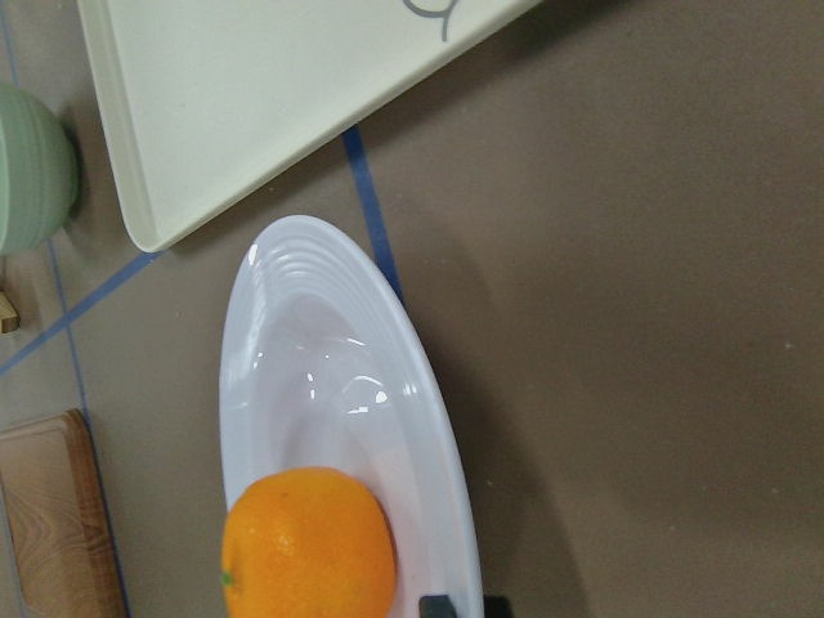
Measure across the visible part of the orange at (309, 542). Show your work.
Physical span ≈ 6.0 cm
Opposite edges: (223, 542), (392, 542)
Span in pixels = 392 - 223 = 169 px
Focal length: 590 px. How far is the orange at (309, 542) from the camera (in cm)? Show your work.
Distance = focal length × physical span / span in pixels = 590 × 6.0 / 169 = 20.9 cm
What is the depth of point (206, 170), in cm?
33.2
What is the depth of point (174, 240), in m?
0.348
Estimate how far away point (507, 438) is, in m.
0.215
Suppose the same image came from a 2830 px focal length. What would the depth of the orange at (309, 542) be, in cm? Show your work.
Distance = focal length × physical span / span in pixels = 2830 × 6.0 / 169 = 100.5 cm
